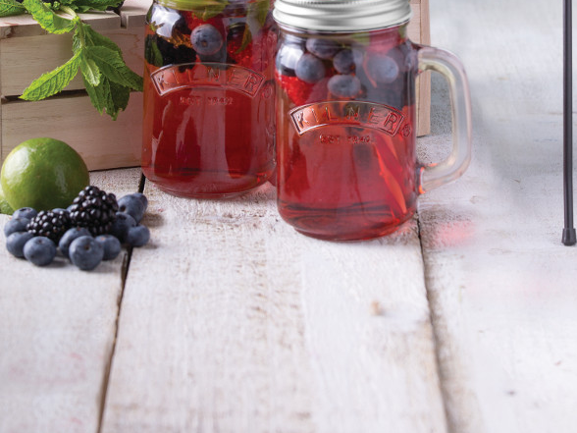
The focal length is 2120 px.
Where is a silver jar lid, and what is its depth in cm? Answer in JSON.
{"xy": [342, 3], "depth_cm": 109.0}
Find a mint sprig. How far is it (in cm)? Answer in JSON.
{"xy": [84, 44], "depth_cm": 119.2}
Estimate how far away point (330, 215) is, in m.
1.119
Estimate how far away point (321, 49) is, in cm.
109.7
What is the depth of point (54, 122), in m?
1.213
